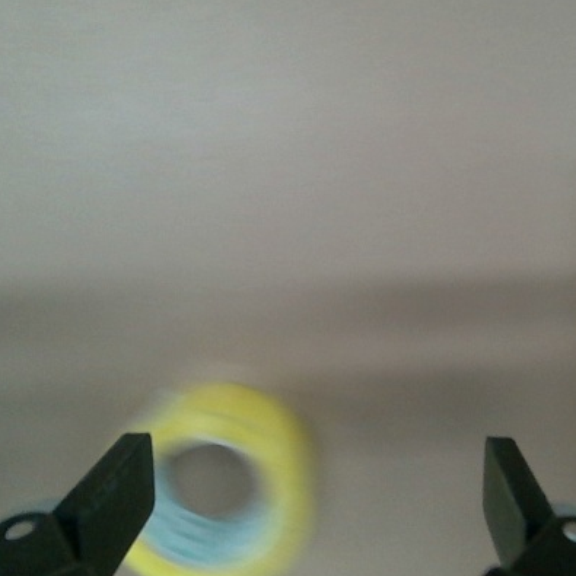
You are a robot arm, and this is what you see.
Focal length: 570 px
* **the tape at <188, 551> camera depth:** 34.1 cm
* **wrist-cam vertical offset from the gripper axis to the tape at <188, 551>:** down: 14.7 cm
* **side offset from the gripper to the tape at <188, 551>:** left: 9.3 cm
